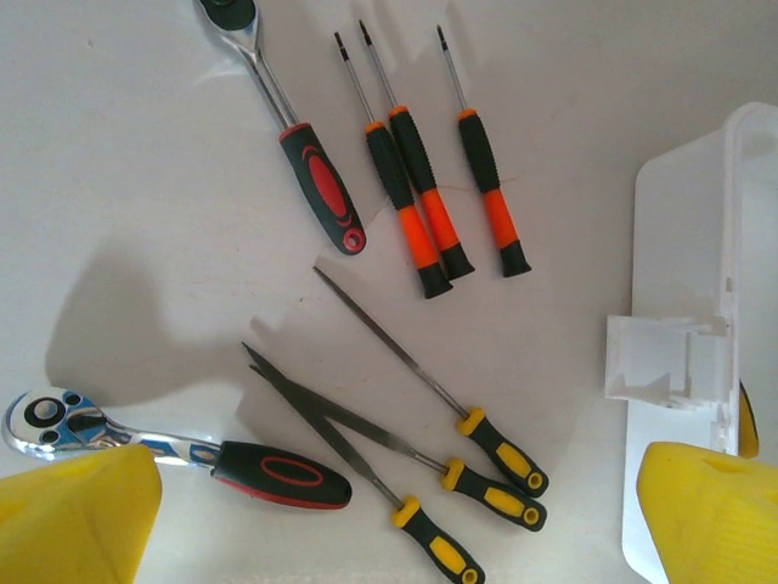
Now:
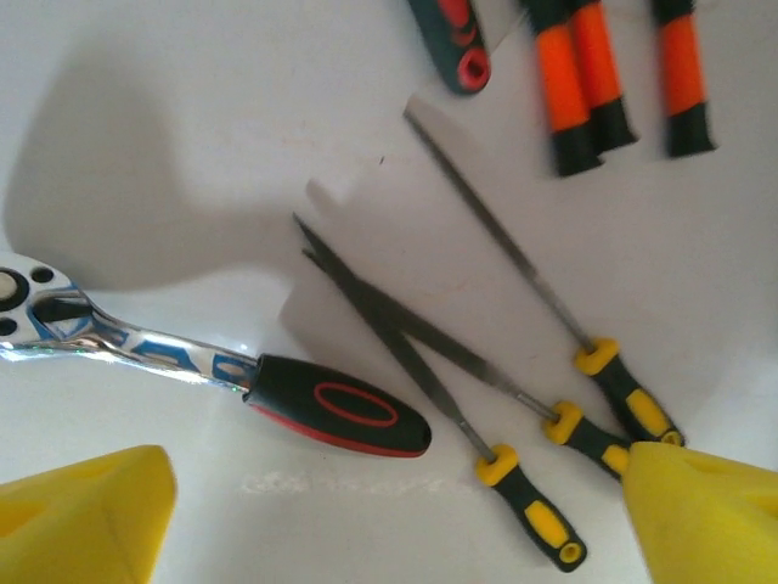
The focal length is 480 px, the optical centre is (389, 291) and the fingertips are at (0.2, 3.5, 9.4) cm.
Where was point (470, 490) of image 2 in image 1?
[388, 534]
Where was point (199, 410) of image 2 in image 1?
[180, 487]
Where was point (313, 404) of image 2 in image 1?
[260, 473]
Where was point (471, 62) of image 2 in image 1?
[351, 235]
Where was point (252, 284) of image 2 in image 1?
[215, 392]
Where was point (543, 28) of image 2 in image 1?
[401, 207]
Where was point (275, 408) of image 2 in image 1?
[233, 478]
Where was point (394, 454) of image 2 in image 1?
[324, 507]
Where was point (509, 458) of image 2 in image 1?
[413, 503]
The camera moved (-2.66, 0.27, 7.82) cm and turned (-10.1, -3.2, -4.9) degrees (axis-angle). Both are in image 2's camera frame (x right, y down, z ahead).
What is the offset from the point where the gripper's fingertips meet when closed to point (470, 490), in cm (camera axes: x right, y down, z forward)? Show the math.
Same point in image 1: (388, 534)
Lens distortion: small
Without the rotation = (388, 534) rotated by (10.1, 3.2, 4.9) degrees = (398, 436)
Parallax in x = 398 − 470 = -72 px
Pixels from centre = 398 − 389 = 9 px
Depth = (focal length × move right − pixels from centre × move ahead) ÷ parallax = (480 × (-2.66) − 9 × 7.82) ÷ (-72) = (-1276.8 − 70.38) ÷ (-72) = -1347.18 ÷ (-72) = 18.7 cm
Right of the camera = (x − centre x) × depth ÷ focal length = (470 − 389) × 18.7 ÷ 480 = 3.2 cm
Down from the camera = (y − centre y) × depth ÷ focal length = (490 − 291) × 18.7 ÷ 480 = 7.8 cm
From the fingertips = (right, down, depth) − fingertips = (3.2, 7.8, 18.7) − (0.2, 3.5, 9.4) = (3.0, 4.3, 9.3) cm
Is that point where the fingertips would close? no
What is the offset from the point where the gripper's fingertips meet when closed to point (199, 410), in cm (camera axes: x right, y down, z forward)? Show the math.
Same point in image 1: (180, 487)
Lens distortion: small
Without the rotation = (180, 487) rotated by (10.1, 3.2, 4.9) degrees = (209, 375)
Parallax in y = 375 − 410 = -35 px
Pixels from centre = 375 − 291 = 84 px
Depth = (focal length × move down − pixels from centre × move ahead) ÷ parallax = (480 × 0.27 − 84 × 7.82) ÷ (-35) = (129.6 − 656.88) ÷ (-35) = -527.28 ÷ (-35) = 15.1 cm
Right of the camera = (x − centre x) × depth ÷ focal length = (199 − 389) × 15.1 ÷ 480 = -6.0 cm
Down from the camera = (y − centre y) × depth ÷ focal length = (410 − 291) × 15.1 ÷ 480 = 3.7 cm
From the fingertips = (right, down, depth) − fingertips = (-6.0, 3.7, 15.1) − (0.2, 3.5, 9.4) = (-6.2, 0.2, 5.7) cm
Is that point where the fingertips would close? no
